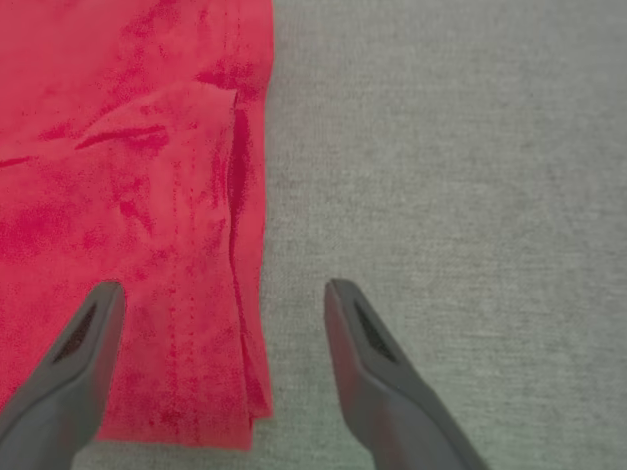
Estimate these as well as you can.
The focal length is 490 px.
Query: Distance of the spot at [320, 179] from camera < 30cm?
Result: Yes.
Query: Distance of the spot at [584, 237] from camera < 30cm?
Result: Yes.
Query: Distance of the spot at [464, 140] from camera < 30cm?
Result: Yes.
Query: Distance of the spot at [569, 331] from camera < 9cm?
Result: No.
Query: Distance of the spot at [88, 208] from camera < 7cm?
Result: No.
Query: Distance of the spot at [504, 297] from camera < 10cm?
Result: No.
